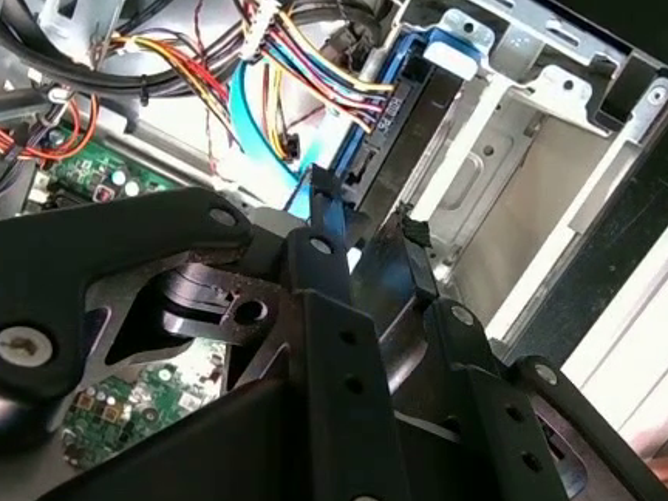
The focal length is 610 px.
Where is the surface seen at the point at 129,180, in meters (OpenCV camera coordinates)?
(-0.120, -0.041, 0.357)

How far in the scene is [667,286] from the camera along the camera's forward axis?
37.9 cm

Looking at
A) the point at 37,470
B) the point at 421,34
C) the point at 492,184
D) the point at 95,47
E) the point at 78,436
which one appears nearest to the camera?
the point at 37,470

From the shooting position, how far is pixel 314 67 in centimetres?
19.0

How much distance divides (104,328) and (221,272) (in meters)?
0.023

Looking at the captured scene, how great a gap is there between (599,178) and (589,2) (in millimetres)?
52

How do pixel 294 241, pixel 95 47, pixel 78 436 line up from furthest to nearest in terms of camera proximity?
pixel 78 436 > pixel 95 47 > pixel 294 241

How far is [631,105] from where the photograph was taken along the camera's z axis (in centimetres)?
18.4

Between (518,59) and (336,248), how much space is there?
11.3 centimetres

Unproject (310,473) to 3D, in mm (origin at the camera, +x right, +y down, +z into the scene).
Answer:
(-3, 24, 66)

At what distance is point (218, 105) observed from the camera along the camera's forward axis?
281mm

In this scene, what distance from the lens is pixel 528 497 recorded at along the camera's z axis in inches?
3.08

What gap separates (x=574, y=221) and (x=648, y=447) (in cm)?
29.4

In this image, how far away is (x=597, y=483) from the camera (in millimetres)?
102

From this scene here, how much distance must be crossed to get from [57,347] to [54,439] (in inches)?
0.44

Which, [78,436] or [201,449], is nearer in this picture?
[201,449]

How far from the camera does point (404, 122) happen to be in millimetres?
206

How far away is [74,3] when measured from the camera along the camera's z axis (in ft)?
0.949

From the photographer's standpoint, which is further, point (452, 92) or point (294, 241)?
point (452, 92)

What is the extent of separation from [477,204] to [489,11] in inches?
7.30

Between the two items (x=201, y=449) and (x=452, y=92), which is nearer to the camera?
(x=201, y=449)

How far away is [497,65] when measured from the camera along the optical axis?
197 millimetres

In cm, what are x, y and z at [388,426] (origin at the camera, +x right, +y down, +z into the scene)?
(0.7, 2.3, 7.8)
